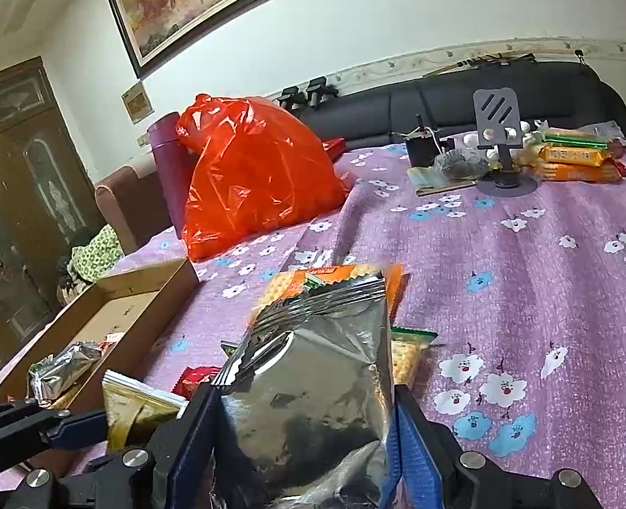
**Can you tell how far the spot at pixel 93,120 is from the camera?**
268 cm.

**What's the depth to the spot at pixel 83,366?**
27 cm.

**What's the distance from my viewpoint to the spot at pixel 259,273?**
39 cm.

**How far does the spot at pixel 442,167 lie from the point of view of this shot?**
43 cm.

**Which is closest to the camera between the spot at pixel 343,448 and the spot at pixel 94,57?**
The spot at pixel 343,448.

